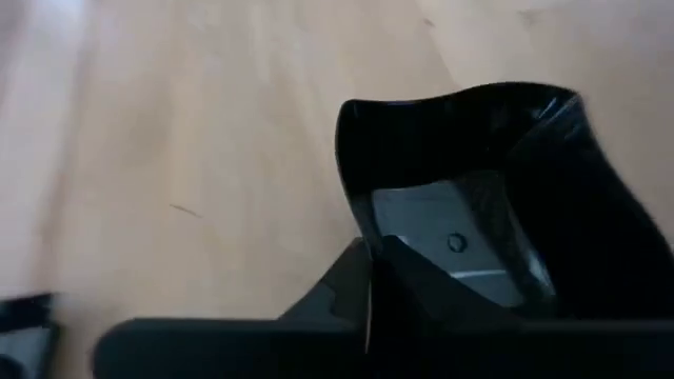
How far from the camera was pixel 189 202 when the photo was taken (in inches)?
5.66

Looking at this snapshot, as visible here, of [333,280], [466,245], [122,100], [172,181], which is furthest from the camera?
[122,100]

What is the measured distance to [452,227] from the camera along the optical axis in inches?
5.16

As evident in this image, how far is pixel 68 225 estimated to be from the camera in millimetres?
144

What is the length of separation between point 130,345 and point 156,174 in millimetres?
132

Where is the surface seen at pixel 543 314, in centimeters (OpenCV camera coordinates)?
(7.0, 4.2, 11.5)

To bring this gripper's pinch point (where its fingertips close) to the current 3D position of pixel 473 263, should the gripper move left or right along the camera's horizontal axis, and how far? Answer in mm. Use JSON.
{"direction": "right", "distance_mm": 39}

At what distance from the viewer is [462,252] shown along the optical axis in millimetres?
127

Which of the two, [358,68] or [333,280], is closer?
[333,280]

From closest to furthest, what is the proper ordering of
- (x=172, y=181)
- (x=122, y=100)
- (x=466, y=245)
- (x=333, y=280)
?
(x=333, y=280), (x=466, y=245), (x=172, y=181), (x=122, y=100)

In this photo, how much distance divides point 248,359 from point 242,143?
0.425 ft

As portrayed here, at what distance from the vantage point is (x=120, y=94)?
0.570ft

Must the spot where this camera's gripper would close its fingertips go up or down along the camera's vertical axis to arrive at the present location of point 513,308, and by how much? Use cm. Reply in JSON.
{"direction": "down", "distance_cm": 2.2}

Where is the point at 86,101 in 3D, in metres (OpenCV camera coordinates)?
(-0.129, -0.046, 0.173)

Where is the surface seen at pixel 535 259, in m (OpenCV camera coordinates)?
(0.073, 0.025, 0.124)

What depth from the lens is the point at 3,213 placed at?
5.86 inches

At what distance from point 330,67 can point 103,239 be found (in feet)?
0.419

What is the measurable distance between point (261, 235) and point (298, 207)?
1.8cm

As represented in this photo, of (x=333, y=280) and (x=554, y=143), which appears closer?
(x=333, y=280)

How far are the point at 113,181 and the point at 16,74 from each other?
104 millimetres

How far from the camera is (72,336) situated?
0.124 m

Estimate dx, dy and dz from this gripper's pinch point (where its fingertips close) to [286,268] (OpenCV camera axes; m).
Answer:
(-0.030, 0.011, 0.019)

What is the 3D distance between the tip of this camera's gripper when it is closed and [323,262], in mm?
26

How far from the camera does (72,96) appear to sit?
0.578 ft

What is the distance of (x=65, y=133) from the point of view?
0.166 meters

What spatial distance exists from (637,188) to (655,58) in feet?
0.240

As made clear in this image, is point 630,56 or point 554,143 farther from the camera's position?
point 630,56
